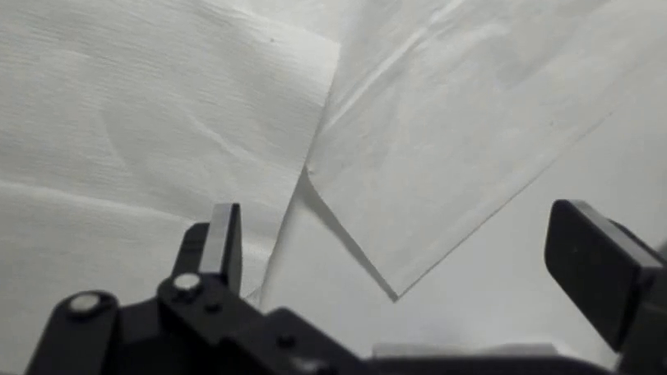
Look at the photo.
The spot at [506, 153] is more remote from the camera than the spot at [88, 131] by 5.2 cm.
From the camera's viewpoint, the closer of the spot at [166, 233] and the spot at [567, 345] is the spot at [166, 233].
The additional distance from the camera to the spot at [650, 175], beyond the spot at [83, 38], is 8.8 cm.
The spot at [456, 128] lies at roughly 23.3 cm from the camera.
Measured point to point, the spot at [650, 175] and the spot at [83, 38] are 24.8 cm apart.
